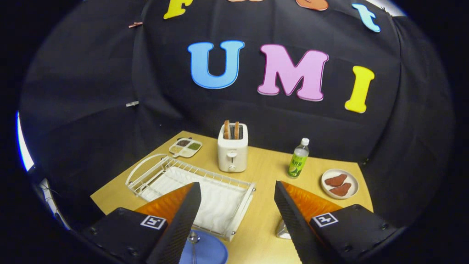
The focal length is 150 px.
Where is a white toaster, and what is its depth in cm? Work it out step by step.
Pixel: (231, 148)
Edge pixels: (217, 147), (247, 147)
Size in pixels = 247 - 217 = 30 px
Actual size ≈ 11.4 cm
Distance = focal length · actual size / size in pixels = 150 · 11.4 / 30 = 57.0 cm
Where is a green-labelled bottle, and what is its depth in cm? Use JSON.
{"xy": [301, 151], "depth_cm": 54.1}
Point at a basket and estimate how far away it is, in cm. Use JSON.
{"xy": [226, 192], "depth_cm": 49.3}
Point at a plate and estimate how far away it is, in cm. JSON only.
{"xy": [332, 172], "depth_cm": 58.3}
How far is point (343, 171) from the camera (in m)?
0.575
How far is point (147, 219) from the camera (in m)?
0.060
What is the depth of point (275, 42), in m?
0.623
